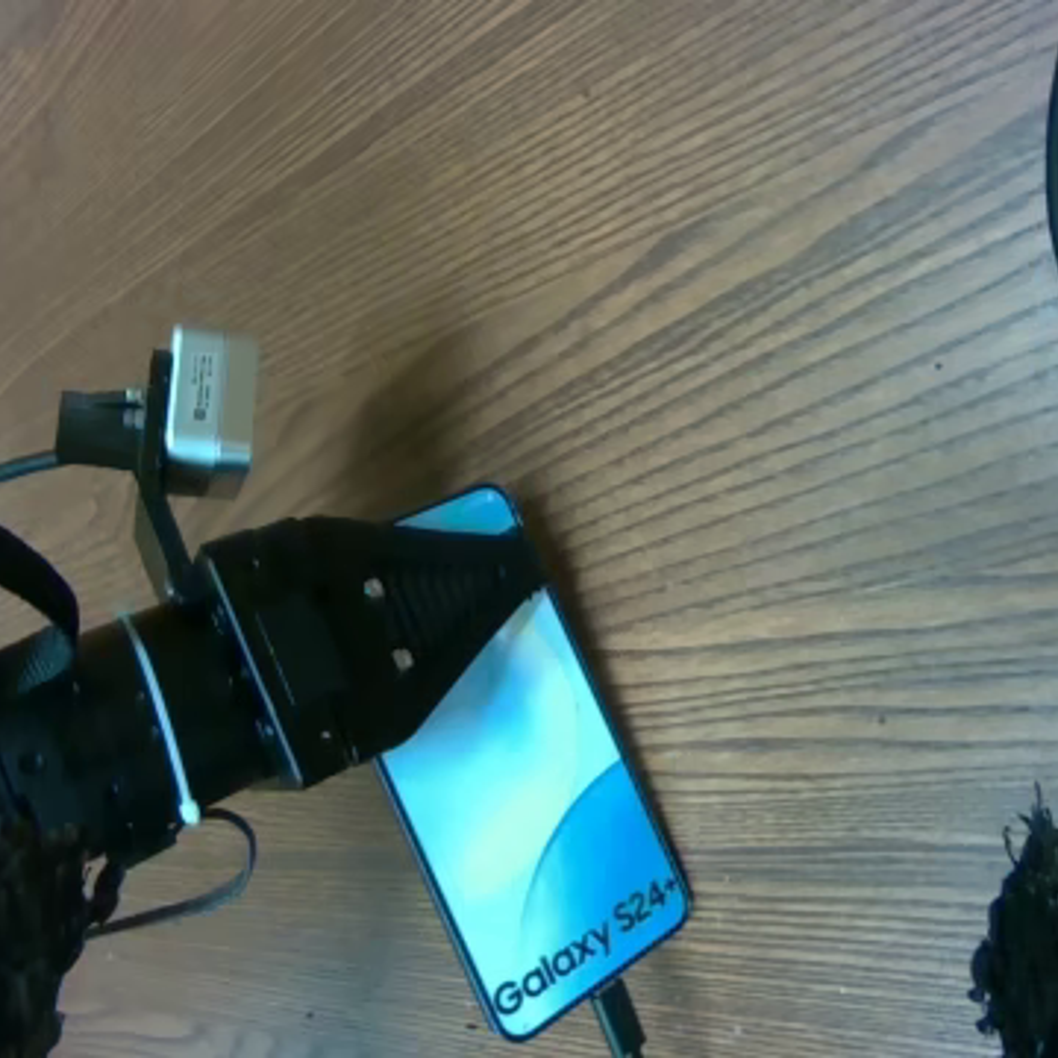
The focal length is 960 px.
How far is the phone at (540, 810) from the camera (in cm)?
30.5
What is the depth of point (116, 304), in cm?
48.4
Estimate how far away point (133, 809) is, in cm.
23.4
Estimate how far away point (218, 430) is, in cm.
26.0
